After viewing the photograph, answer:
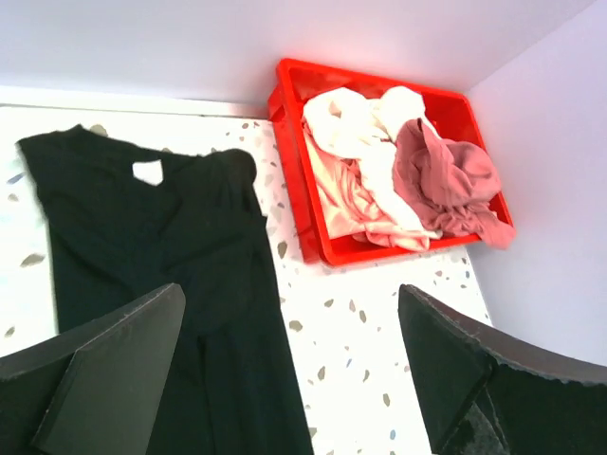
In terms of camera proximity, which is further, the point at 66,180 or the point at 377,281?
the point at 377,281

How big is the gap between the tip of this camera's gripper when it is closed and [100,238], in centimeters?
30.9

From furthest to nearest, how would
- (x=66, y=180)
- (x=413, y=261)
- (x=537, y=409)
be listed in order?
(x=413, y=261), (x=66, y=180), (x=537, y=409)

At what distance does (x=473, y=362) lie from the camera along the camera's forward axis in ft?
0.269

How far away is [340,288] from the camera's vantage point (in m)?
0.531

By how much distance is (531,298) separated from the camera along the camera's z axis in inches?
26.38

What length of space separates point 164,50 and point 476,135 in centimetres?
57.1

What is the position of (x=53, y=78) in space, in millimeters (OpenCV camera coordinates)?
(-286, -170, 407)

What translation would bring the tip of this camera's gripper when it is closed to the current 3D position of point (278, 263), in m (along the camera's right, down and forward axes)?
(-0.033, 0.019, 0.343)

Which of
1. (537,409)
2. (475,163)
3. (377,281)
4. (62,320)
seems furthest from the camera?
(377,281)

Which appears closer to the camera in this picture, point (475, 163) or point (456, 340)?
point (456, 340)

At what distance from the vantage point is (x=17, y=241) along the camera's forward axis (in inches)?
13.77

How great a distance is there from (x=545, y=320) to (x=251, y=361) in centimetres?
54.1

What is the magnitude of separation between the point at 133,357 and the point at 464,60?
689mm

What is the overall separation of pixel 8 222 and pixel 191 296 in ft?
0.611

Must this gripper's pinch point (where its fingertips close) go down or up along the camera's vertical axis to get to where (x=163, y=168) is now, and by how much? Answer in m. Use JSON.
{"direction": "up", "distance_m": 0.098}

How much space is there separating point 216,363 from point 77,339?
33.8 centimetres

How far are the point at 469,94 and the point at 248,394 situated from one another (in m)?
0.679

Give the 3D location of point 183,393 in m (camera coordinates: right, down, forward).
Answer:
(-0.130, 0.168, 0.378)

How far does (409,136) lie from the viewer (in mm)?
565

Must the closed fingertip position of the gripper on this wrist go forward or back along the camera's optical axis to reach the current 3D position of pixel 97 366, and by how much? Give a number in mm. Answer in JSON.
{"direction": "back", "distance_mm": 62}

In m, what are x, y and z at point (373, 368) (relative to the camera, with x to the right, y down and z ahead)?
(0.090, 0.195, 0.521)

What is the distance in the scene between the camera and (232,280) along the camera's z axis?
1.423 feet

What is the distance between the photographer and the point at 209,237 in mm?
439

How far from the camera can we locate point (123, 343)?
9.9 centimetres

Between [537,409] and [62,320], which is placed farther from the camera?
[62,320]

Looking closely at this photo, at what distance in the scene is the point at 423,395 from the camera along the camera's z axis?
0.383ft
